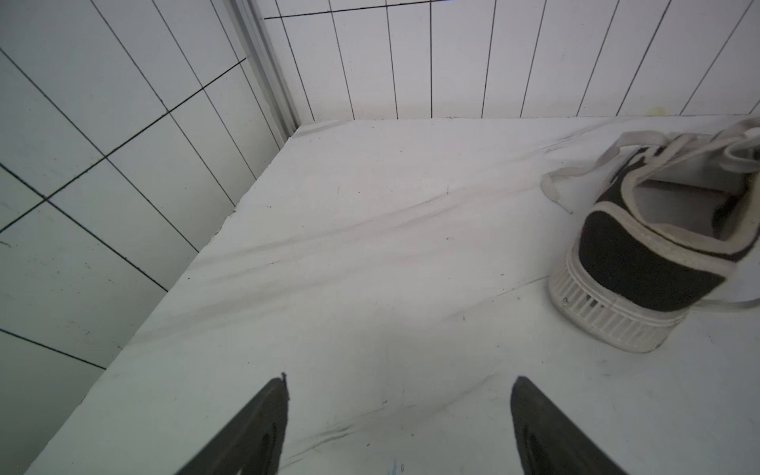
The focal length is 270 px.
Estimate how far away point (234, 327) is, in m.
0.221
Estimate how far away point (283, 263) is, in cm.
25.9
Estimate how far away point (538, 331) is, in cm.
19.0
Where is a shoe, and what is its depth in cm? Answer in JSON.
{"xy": [631, 281], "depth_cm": 15.3}
